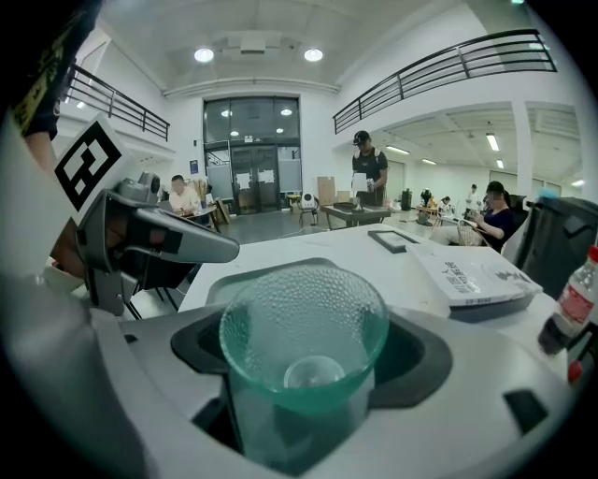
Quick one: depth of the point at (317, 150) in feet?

15.7 feet

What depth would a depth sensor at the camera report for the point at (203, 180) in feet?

12.1 feet

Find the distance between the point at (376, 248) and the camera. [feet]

1.2 feet

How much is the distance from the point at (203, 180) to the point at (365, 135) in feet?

15.0 feet

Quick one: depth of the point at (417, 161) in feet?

16.3 feet

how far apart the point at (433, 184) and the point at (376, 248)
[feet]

22.8 feet

